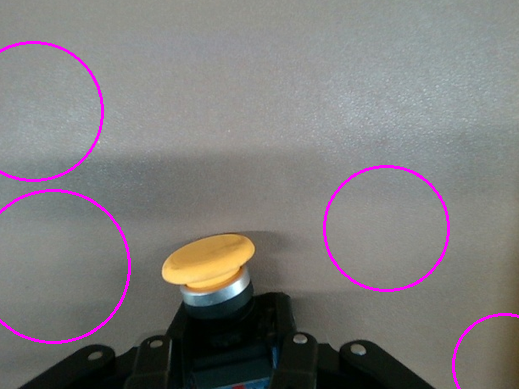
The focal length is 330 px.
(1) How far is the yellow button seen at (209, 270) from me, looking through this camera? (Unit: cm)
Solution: 12
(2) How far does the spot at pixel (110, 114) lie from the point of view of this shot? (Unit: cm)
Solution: 15
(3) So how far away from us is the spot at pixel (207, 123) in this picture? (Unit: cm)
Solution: 15
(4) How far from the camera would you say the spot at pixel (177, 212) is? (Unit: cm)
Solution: 15
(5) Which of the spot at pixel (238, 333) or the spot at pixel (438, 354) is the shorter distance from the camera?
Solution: spot at pixel (238, 333)
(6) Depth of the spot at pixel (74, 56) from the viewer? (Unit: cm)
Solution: 14
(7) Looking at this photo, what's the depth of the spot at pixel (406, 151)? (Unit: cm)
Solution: 14
